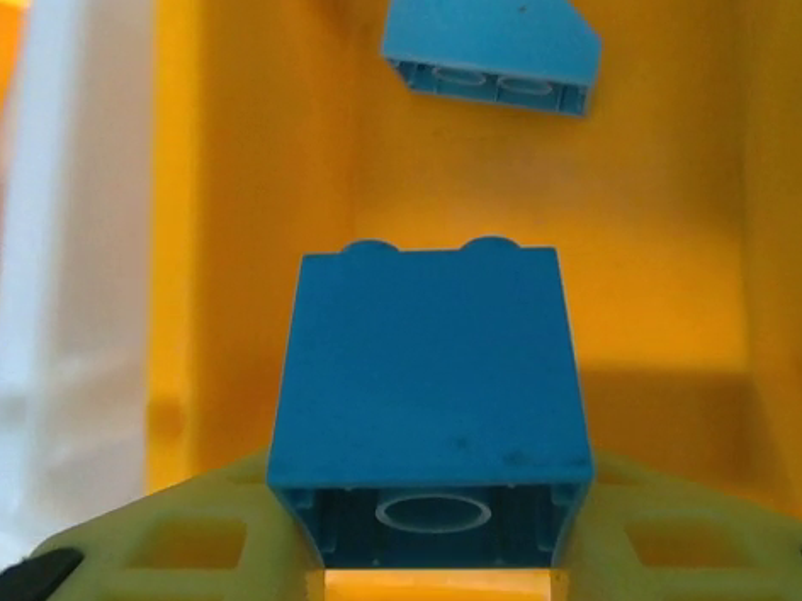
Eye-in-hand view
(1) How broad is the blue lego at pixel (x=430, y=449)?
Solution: The width of the blue lego at pixel (x=430, y=449) is 3.3 centimeters.
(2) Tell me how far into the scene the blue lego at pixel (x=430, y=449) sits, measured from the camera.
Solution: Seen from the camera, the blue lego at pixel (x=430, y=449) lies at a depth of 6.9 centimeters.
